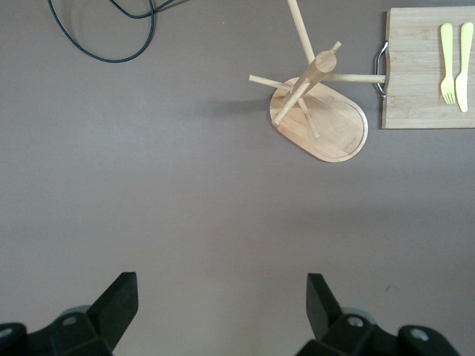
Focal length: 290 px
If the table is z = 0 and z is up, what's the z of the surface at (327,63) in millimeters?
291 millimetres.
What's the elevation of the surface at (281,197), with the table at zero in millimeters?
0 millimetres.
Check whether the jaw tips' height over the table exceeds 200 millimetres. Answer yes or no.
Yes.
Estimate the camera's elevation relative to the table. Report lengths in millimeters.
629 millimetres.
